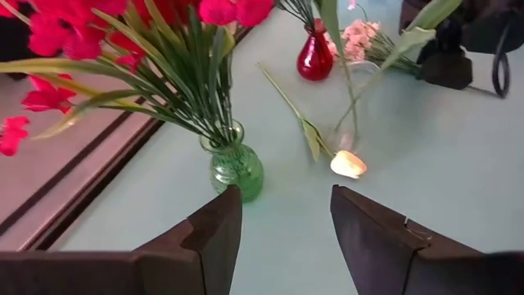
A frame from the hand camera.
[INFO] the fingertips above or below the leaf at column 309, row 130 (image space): below
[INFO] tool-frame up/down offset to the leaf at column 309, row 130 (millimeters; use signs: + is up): -62
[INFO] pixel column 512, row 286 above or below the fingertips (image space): below
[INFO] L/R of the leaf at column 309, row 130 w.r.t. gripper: right
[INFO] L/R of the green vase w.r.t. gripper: left
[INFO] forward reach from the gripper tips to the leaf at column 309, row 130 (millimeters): 321
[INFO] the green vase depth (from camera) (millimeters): 325
